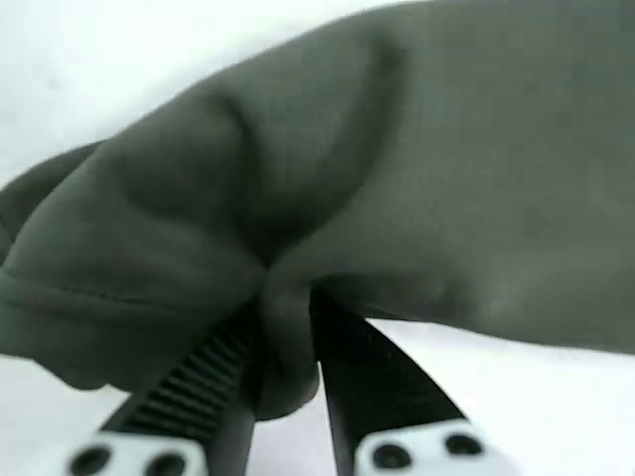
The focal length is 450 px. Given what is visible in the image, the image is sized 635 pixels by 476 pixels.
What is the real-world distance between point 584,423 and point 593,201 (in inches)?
3.00

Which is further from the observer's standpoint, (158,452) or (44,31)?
(44,31)

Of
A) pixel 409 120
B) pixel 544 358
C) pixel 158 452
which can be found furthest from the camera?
pixel 544 358

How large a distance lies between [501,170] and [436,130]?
2.0 cm

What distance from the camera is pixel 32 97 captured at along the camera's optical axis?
0.397ft

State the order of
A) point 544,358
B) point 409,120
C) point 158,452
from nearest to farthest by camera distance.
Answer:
point 158,452 → point 409,120 → point 544,358

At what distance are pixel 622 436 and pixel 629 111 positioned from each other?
0.333ft

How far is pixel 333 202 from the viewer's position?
111mm

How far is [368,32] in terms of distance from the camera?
101mm

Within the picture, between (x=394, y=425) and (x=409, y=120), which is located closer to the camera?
(x=394, y=425)

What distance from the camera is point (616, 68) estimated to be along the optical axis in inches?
4.26

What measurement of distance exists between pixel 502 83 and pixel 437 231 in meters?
0.04

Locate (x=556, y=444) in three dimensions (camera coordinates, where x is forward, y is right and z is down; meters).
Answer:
(0.147, 0.078, 0.067)

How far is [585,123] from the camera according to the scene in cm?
11.1

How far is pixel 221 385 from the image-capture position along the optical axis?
0.301 ft

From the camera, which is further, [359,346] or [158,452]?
[359,346]

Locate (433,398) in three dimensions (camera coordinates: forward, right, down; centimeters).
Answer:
(8.8, 2.3, 3.1)

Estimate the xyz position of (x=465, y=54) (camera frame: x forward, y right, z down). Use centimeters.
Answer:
(10.5, 3.5, -4.3)

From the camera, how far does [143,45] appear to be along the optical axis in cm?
11.4

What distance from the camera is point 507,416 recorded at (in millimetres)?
145

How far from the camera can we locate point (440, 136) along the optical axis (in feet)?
0.35

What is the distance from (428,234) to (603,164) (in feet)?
0.16
